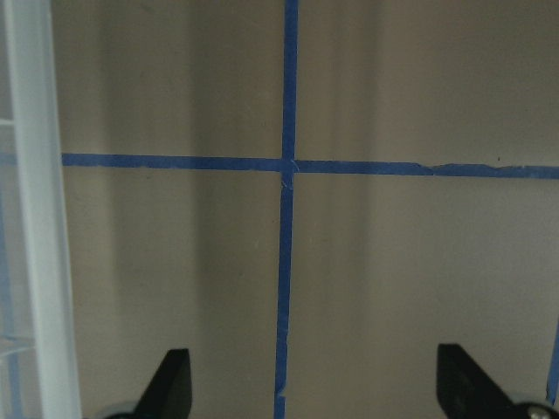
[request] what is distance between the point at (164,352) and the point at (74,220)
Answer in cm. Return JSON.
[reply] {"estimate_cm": 13}
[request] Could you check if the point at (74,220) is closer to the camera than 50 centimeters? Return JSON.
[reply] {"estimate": true}
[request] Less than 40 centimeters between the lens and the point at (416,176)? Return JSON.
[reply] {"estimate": true}
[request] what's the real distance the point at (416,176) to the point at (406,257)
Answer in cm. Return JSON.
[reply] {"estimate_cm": 7}
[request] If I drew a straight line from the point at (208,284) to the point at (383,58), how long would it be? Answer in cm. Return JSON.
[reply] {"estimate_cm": 22}
